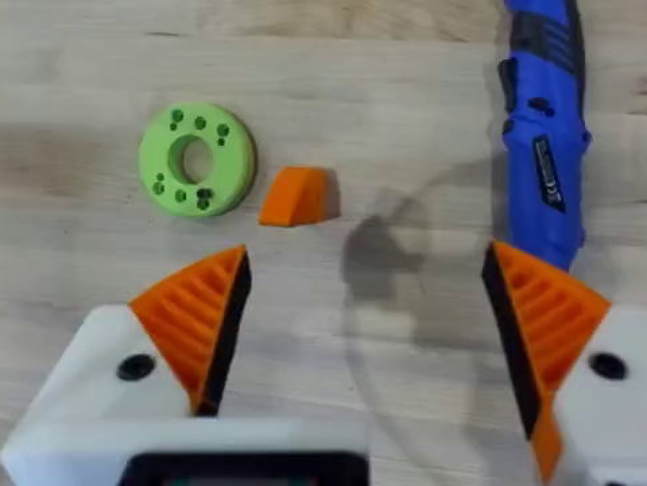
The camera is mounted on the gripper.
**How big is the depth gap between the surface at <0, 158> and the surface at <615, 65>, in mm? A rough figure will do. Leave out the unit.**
116

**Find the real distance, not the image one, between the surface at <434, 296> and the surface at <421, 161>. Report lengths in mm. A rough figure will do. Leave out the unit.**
101

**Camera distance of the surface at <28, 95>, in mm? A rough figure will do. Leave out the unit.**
428

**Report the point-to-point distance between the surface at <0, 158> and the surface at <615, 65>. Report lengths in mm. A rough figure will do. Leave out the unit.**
491

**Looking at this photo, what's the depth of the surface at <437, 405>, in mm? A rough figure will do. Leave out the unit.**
369

